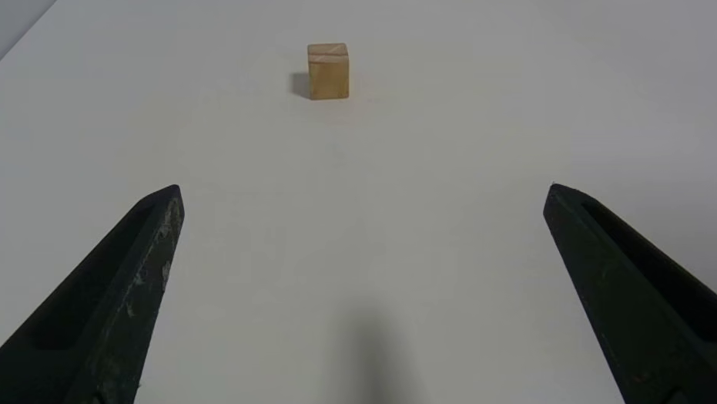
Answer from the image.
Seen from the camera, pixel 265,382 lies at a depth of 18.9 centimetres.
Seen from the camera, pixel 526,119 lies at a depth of 30.3 centimetres.
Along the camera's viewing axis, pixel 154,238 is 9.8 centimetres out.
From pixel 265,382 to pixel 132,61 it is 26.6 centimetres.
